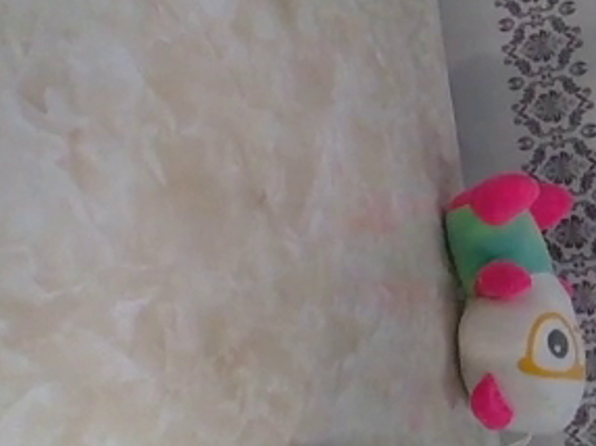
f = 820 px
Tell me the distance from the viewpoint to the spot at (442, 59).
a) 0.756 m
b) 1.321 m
a
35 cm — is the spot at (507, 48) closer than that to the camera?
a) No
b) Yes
a
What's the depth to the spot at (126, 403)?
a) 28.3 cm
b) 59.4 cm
a
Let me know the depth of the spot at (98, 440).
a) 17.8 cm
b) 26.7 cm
b
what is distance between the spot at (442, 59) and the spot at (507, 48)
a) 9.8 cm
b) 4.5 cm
a
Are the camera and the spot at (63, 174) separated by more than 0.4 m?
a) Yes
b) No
b
